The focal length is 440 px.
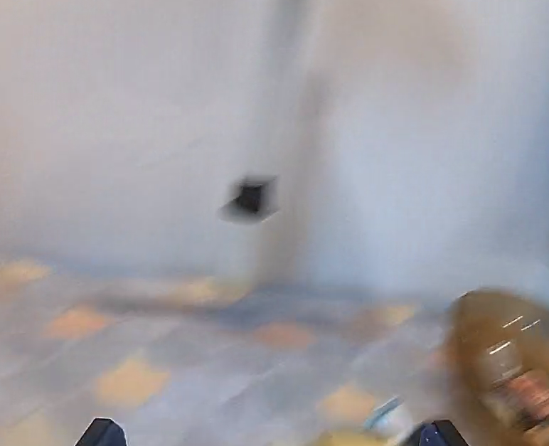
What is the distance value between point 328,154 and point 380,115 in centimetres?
6.8

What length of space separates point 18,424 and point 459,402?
0.382m

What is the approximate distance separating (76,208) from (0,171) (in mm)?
100

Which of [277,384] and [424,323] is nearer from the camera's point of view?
[277,384]

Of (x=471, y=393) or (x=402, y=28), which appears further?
(x=402, y=28)

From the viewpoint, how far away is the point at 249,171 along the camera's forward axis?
36.9 cm

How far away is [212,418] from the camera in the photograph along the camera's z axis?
295 millimetres

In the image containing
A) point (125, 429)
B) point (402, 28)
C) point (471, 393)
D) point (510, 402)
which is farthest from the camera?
point (402, 28)

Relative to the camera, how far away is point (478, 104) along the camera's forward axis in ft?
1.426

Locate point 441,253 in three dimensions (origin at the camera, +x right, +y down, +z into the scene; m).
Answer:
(0.202, 0.032, 0.505)

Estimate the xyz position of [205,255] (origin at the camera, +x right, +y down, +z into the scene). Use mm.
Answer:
(-74, 35, 472)

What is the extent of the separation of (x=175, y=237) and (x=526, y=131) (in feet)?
1.378

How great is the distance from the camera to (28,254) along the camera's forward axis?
447 millimetres

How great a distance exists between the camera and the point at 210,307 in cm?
37.9

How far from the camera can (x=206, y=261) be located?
1.557 feet

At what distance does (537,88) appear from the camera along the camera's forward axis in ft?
1.399

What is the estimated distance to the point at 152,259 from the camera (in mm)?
468

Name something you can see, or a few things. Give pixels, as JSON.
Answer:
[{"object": "white desk lamp", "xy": [289, 67]}]
